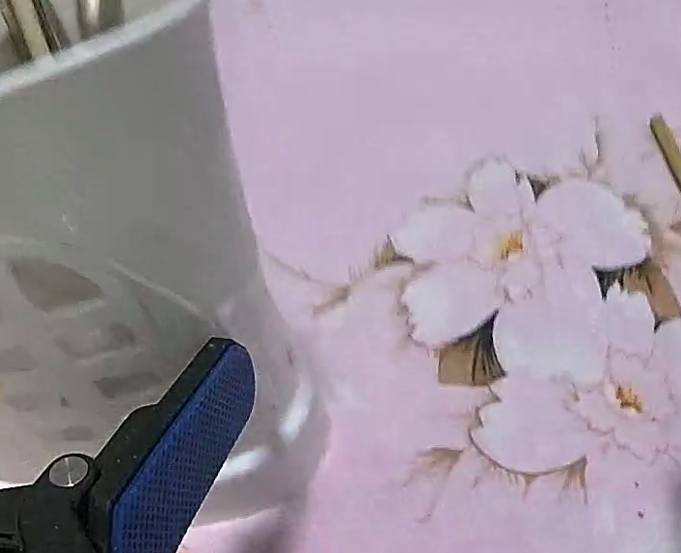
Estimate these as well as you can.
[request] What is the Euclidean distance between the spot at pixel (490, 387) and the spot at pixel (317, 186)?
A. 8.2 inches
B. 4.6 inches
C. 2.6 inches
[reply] B.
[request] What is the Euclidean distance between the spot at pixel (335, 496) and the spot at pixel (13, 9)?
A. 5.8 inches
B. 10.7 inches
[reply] A.
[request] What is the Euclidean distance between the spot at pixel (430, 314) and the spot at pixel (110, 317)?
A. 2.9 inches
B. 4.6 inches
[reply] B.
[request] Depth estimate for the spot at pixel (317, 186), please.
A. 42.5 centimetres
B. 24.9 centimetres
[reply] B.
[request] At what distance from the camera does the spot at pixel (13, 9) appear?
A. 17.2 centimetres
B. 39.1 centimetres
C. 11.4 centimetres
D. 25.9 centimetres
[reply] C.
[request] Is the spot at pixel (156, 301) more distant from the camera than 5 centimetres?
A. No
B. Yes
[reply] B.
